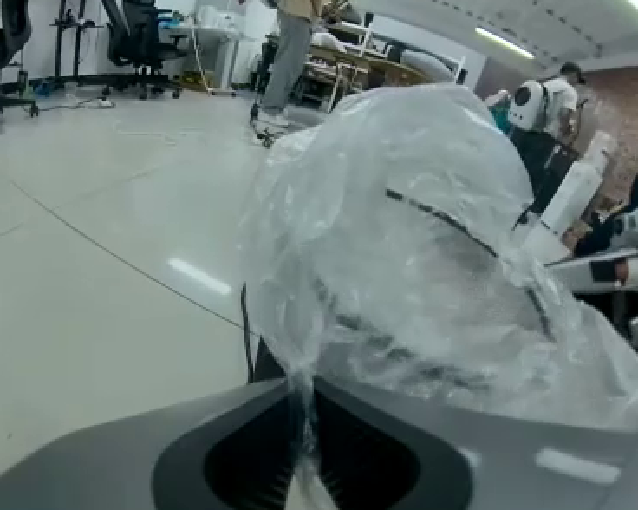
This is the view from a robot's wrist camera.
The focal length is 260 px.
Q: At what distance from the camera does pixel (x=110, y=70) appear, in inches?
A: 79.0
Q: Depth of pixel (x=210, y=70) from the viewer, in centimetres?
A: 294.5
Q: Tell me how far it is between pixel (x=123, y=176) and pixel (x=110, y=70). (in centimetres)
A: 279.7
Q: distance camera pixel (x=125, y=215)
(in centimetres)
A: 51.5
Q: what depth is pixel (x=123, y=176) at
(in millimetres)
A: 653
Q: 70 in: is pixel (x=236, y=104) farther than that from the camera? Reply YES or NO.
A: YES
